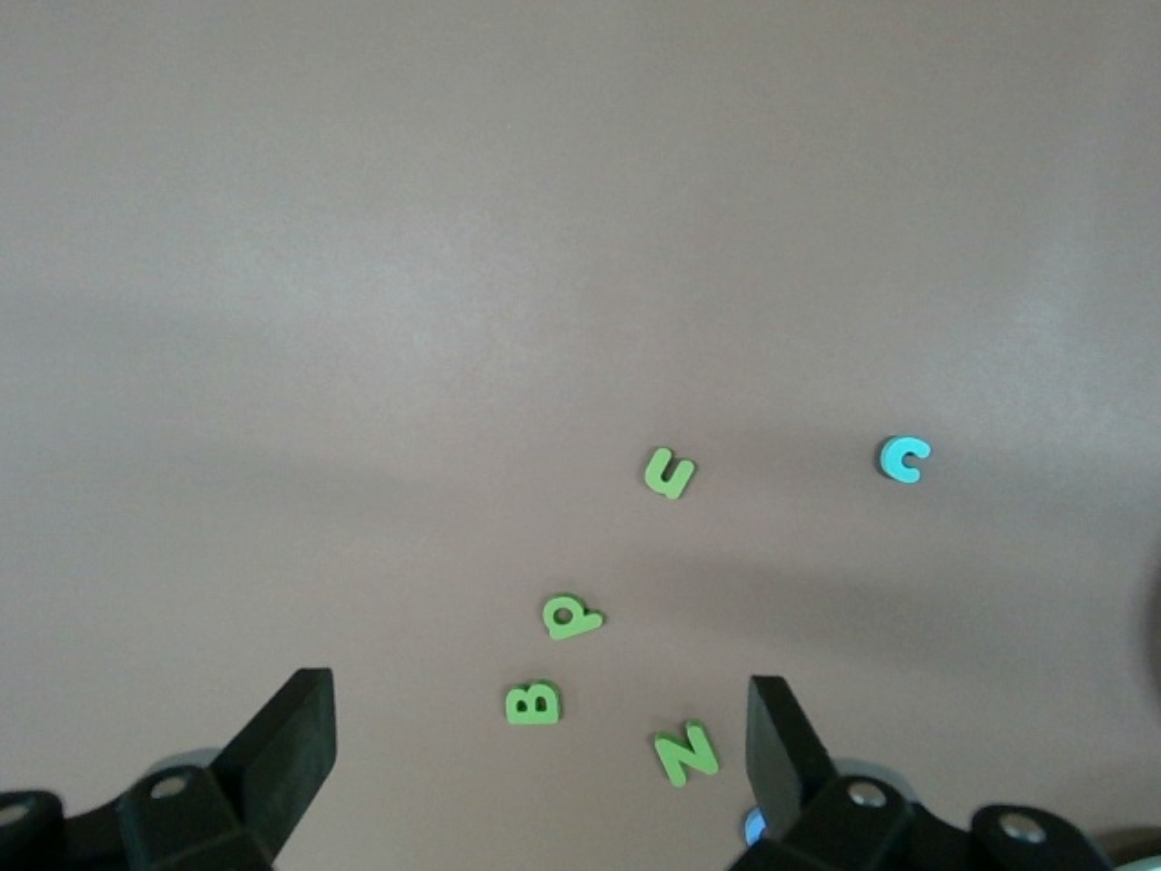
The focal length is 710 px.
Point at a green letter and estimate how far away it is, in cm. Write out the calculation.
Pixel: (675, 753)
Endpoints: (663, 763), (710, 743)
Size in the image = √((710 − 663)² + (763 − 743)²) = 51 px
Real size ≈ 3.0 cm
Depth = focal length × real size / size in the image = 710 × 3.0 / 51 = 41.8 cm
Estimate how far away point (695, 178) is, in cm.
38.6
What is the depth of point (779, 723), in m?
0.126
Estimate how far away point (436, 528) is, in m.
0.421
